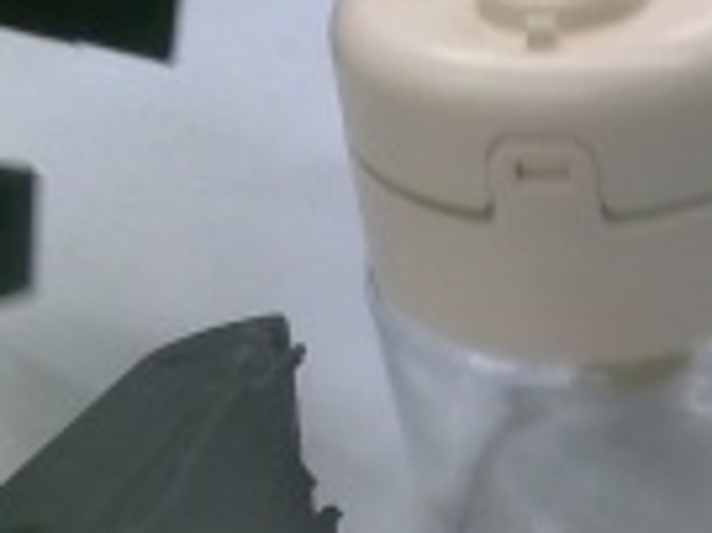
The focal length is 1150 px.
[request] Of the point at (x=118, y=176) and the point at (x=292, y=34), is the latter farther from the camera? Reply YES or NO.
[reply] YES
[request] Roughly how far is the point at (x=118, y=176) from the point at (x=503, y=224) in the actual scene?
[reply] roughly 25.1 cm
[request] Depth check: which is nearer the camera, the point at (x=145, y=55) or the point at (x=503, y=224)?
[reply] The point at (x=503, y=224) is nearer.
